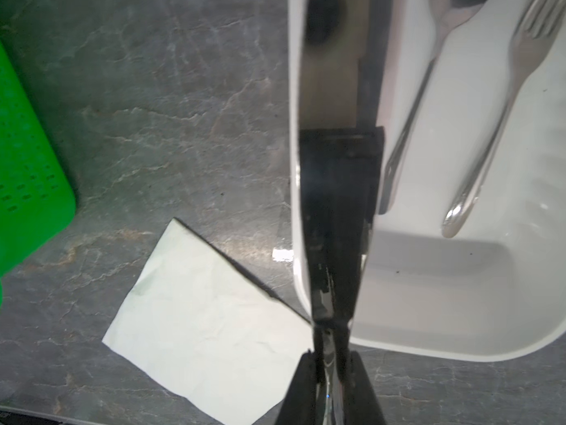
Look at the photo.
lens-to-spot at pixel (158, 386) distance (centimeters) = 37.1
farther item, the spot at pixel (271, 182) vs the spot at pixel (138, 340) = spot at pixel (138, 340)
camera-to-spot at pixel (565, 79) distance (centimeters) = 13.8
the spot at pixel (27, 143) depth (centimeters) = 24.1
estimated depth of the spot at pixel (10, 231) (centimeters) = 22.2
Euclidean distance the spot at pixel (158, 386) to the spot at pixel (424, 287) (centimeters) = 34.2
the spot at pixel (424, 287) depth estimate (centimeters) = 21.0
